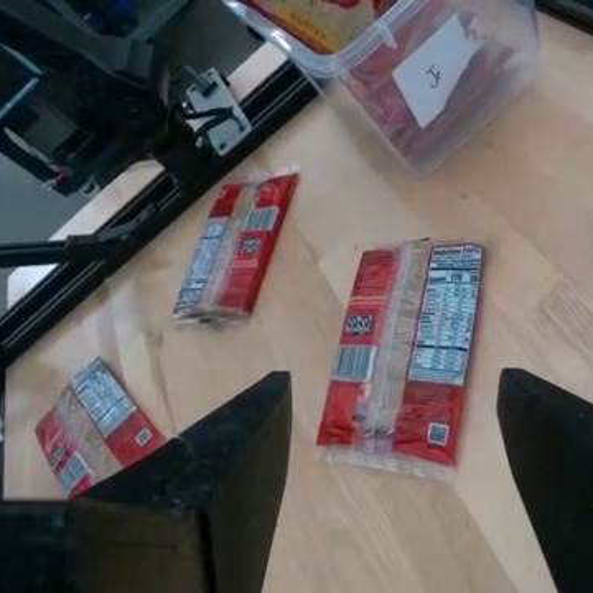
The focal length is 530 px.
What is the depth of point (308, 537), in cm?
36.1
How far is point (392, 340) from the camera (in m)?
0.38
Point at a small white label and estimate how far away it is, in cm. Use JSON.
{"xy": [429, 73], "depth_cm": 38.4}
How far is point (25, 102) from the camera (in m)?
2.32
